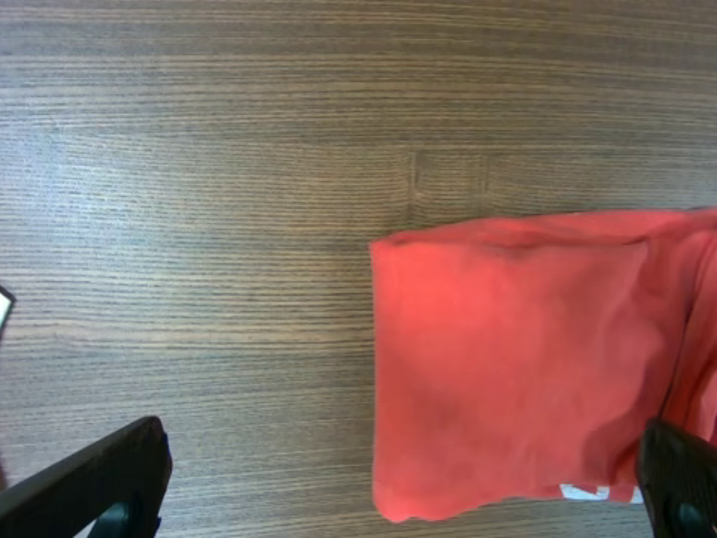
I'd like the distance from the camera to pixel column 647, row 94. approximately 241 millimeters
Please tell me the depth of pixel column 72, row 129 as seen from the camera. approximately 231 millimeters
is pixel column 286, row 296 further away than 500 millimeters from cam nope
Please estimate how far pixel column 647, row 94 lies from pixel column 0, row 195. approximately 317 millimeters
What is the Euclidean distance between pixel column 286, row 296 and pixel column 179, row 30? approximately 132 millimeters
